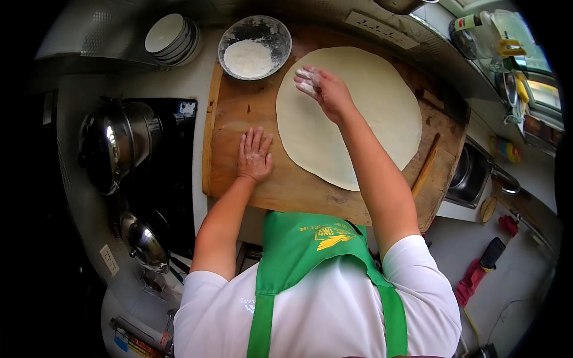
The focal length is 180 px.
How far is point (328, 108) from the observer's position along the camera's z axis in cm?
36.0

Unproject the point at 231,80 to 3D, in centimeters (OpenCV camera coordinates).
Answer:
(-17.0, -28.4, 47.0)

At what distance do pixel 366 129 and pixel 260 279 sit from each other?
13.19 inches

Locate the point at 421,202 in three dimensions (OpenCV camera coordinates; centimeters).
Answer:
(52.7, 10.1, 58.9)

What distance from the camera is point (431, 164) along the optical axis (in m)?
0.52

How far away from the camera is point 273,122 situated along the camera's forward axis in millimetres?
515

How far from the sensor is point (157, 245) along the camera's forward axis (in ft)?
1.83

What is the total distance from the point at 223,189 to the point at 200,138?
0.20 metres

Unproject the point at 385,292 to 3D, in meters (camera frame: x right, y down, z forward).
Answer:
(0.131, 0.157, 0.190)

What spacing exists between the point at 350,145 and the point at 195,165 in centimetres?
54.4

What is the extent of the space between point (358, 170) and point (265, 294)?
289 mm

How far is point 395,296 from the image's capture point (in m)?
0.18

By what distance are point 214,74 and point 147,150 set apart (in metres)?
0.32

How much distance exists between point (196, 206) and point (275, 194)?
0.36 meters

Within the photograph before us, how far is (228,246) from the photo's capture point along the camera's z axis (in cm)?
34.5

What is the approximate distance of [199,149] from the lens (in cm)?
60.8

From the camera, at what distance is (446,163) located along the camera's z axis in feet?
1.75

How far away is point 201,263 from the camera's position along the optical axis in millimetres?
288
